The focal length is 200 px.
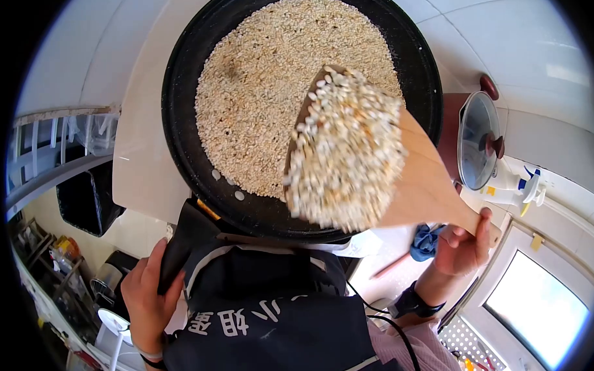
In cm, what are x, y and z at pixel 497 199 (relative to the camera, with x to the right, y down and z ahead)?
(58.6, 3.8, 36.0)

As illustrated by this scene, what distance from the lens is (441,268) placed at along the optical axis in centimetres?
19.5

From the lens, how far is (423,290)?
23.1 cm

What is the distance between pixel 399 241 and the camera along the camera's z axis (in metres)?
0.507

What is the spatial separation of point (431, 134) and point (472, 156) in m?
0.284

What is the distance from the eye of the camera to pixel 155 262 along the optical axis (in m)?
0.169

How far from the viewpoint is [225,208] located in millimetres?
201

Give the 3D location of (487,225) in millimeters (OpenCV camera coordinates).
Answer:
(205, 43, 138)

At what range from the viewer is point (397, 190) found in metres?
0.121

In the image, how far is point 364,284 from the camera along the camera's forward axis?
0.517m

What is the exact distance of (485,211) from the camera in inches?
5.80

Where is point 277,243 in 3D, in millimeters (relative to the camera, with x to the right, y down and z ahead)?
(-34, 99, 329)

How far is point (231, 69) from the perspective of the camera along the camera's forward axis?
19.1 cm
